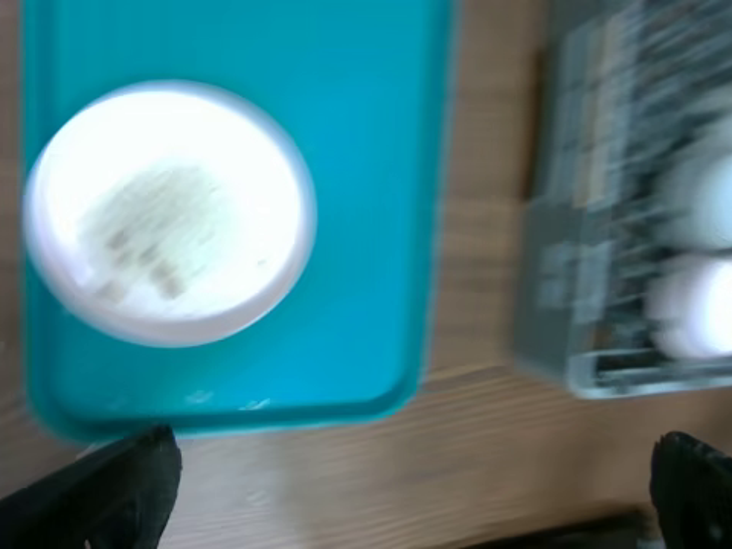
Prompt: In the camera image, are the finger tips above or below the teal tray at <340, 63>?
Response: below

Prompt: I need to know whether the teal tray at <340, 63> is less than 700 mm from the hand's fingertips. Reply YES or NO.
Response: YES

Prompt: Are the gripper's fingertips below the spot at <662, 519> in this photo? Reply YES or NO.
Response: NO

